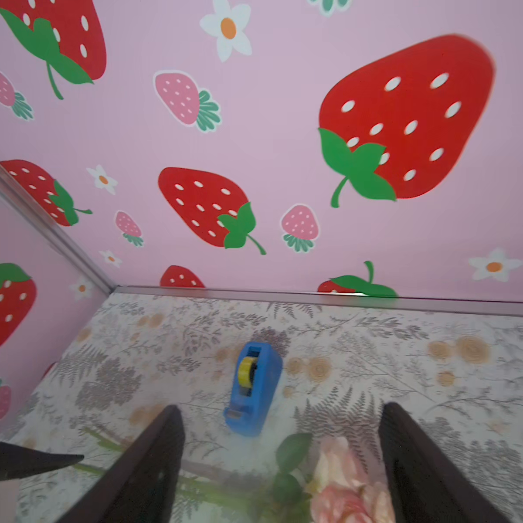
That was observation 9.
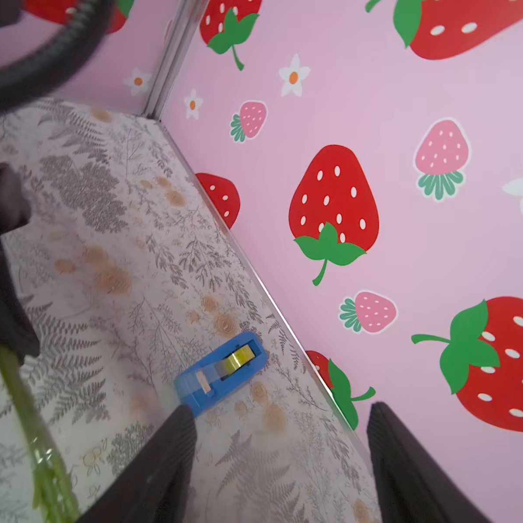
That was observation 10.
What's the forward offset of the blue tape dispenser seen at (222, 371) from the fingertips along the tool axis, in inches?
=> 8.2 inches
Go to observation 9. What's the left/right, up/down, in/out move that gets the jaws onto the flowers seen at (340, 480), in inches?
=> 2.2 inches right, 9.2 inches down and 4.3 inches forward
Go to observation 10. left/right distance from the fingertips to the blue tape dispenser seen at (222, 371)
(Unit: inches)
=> 3.1 inches left
